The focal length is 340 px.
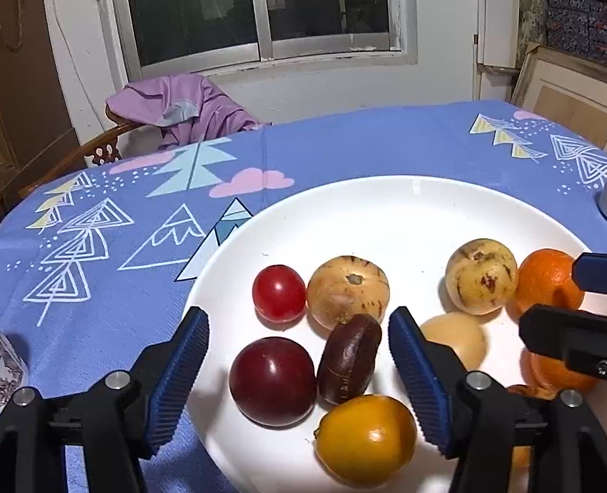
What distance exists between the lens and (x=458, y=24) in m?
1.05

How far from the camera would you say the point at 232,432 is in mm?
125

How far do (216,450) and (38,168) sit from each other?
3.609 ft

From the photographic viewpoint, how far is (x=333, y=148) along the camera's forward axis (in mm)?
388

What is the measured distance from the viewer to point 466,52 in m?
1.13

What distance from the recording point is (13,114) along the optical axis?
688 millimetres

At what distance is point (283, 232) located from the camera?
23.6 cm

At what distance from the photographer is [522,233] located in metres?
0.21

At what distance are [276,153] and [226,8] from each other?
3.484 feet

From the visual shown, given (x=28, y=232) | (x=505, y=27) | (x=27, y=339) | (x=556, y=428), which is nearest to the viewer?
(x=556, y=428)

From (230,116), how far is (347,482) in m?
0.85

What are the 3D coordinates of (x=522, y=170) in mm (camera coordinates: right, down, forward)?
(250, -83, 325)

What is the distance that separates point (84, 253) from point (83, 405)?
0.891 feet

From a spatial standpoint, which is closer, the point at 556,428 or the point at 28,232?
the point at 556,428

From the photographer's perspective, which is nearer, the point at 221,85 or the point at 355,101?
the point at 221,85

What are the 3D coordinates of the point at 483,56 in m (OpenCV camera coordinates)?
(0.761, -0.780, 1.119)

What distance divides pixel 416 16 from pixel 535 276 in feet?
4.22

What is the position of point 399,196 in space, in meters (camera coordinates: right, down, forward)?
(0.075, -0.039, 0.258)

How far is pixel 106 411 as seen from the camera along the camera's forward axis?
62 mm

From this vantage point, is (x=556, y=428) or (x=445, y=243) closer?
(x=556, y=428)

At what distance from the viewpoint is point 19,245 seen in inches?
11.67

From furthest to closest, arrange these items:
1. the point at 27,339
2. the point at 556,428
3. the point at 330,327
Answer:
the point at 27,339
the point at 330,327
the point at 556,428

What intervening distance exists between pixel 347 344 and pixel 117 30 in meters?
1.40
